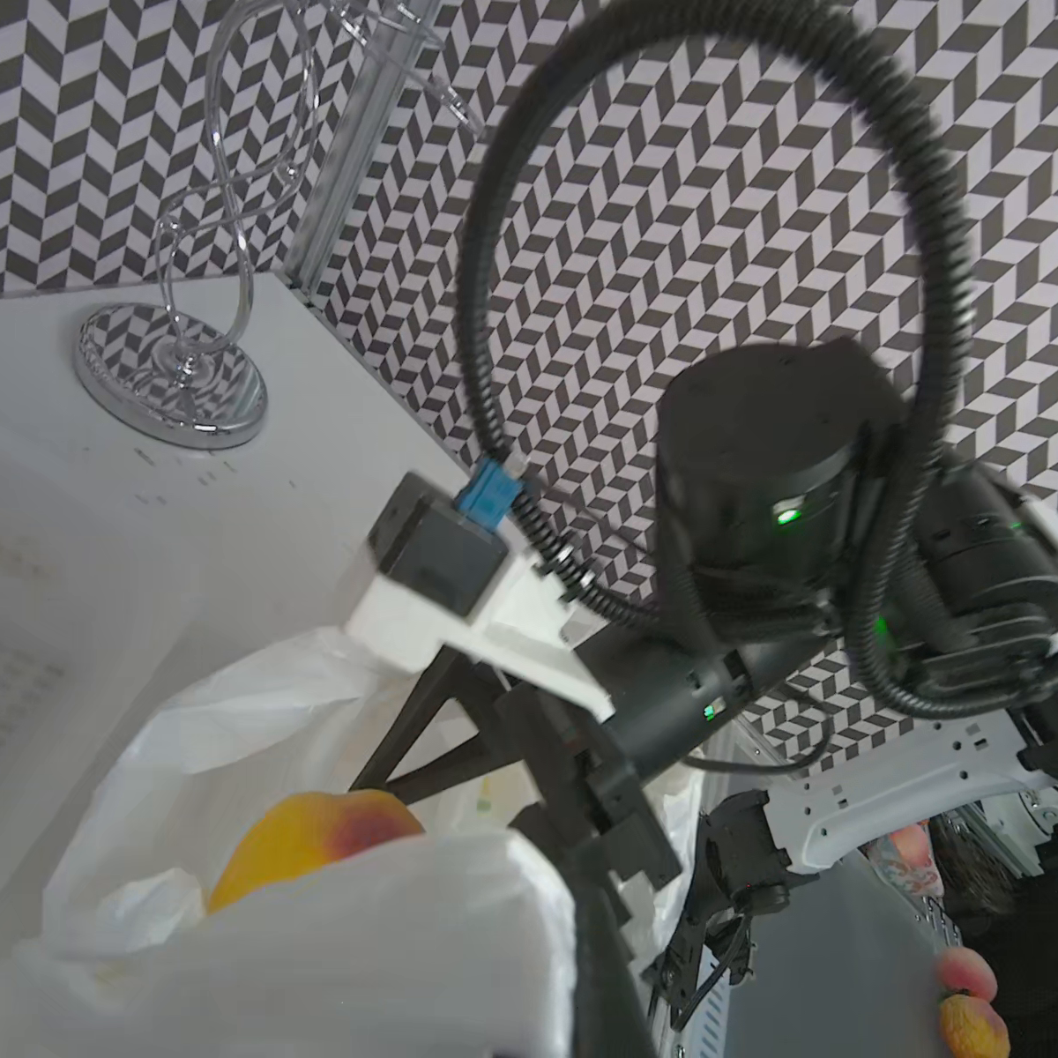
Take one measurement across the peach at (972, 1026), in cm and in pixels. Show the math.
True size ~ 7.0 cm
Edges: (941, 1026), (1006, 1026)
Size in pixels = 1006 - 941 = 65 px
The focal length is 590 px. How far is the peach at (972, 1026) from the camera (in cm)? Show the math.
Distance from the camera = focal length * true size / size in pixels = 590 * 7.0 / 65 = 63.5 cm
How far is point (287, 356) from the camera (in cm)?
66.3
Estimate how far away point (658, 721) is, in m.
0.208
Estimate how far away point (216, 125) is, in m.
0.433
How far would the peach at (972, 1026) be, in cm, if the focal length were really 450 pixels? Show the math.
Distance from the camera = focal length * true size / size in pixels = 450 * 7.0 / 65 = 48.5 cm
